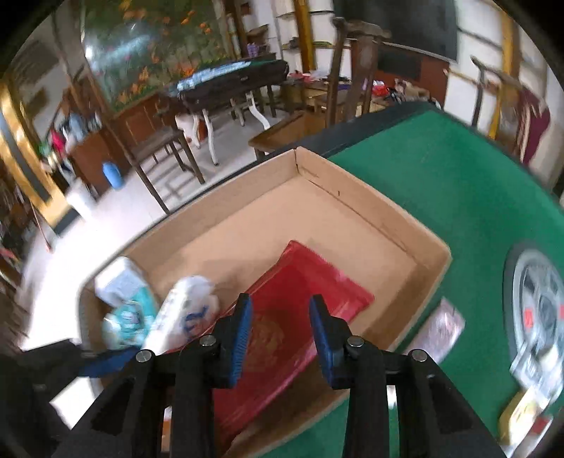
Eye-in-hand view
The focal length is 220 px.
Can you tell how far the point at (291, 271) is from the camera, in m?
0.159
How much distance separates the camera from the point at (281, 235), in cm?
21.2
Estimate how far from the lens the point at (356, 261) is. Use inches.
7.2
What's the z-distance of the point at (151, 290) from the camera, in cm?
19.2
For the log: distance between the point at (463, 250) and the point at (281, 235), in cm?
20.1
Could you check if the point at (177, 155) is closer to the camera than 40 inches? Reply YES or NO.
NO
